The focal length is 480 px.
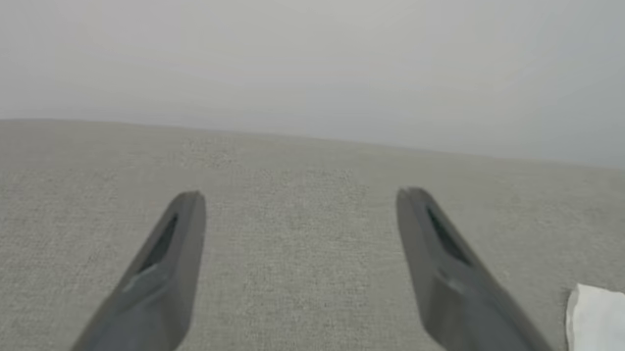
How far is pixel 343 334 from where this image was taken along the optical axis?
0.249 m

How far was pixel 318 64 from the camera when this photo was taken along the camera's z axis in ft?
1.804

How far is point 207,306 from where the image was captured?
255mm

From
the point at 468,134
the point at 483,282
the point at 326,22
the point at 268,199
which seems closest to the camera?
the point at 483,282

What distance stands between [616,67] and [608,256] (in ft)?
1.325

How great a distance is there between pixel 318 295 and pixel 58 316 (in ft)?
0.430

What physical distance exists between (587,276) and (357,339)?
149 millimetres

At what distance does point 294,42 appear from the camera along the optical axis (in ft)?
1.746

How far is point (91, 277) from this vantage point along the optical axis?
0.861 feet

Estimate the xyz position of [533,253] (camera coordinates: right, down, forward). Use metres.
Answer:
(0.136, 0.048, 0.305)

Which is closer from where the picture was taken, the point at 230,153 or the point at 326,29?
the point at 230,153

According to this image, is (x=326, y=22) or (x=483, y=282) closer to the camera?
(x=483, y=282)

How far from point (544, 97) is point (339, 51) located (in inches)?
10.95

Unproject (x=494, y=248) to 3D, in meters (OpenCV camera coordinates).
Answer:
(0.112, 0.045, 0.306)

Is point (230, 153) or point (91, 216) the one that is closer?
point (91, 216)

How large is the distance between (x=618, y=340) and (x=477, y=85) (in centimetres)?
39.3

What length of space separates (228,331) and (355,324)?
2.53 inches

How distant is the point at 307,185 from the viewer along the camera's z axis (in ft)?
1.142

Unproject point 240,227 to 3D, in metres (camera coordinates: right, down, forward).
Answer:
(-0.045, 0.032, 0.305)

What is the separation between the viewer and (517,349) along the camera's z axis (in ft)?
0.224

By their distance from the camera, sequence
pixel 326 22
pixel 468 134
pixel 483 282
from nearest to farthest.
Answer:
pixel 483 282 < pixel 326 22 < pixel 468 134

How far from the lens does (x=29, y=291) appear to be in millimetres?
252

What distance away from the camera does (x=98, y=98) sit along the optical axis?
54.3 centimetres
